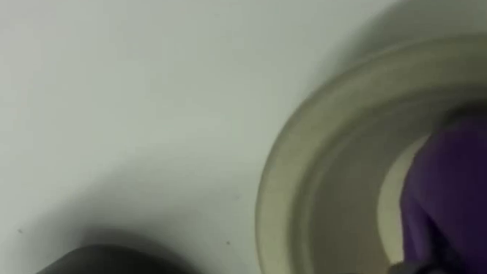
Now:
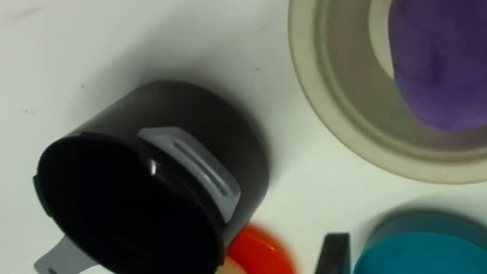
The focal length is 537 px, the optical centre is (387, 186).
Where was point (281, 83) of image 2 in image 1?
[257, 262]
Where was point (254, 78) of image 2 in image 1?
[223, 251]
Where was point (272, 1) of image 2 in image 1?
[249, 167]
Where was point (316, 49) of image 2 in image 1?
[293, 253]
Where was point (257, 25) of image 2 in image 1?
[230, 191]
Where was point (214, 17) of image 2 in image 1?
[177, 176]
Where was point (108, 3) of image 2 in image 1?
[50, 143]
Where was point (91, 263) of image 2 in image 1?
out of view
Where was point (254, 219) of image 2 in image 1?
out of view
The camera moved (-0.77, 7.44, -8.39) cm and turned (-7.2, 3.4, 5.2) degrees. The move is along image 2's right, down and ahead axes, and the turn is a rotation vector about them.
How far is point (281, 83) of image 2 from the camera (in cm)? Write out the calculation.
Match in image 1: (257, 262)
Lens distortion: small
Corrected for the turn = (257, 262) rotated by (7.2, -3.4, -5.2) degrees = (229, 208)
Shift in y = 208 - 83 = 125 px
Pixels from centre = 208 - 186 = 22 px
Depth = (focal length · move down - pixels from centre · move ahead) / shift = (537 · 7.44 - 22 · (-8.39)) / 125 = (3995.28 - (-184.58)) / 125 = 4179.86 / 125 = 33.4 cm
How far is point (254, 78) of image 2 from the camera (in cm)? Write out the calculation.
Match in image 1: (223, 251)
Lens distortion: small
Corrected for the turn = (223, 251) rotated by (7.2, -3.4, -5.2) degrees = (193, 200)
Shift in y = 200 - 78 = 122 px
Pixels from centre = 200 - 186 = 14 px
Depth = (focal length · move down - pixels from centre · move ahead) / shift = (537 · 7.44 - 14 · (-8.39)) / 122 = (3995.28 - (-117.46)) / 122 = 4112.74 / 122 = 33.7 cm
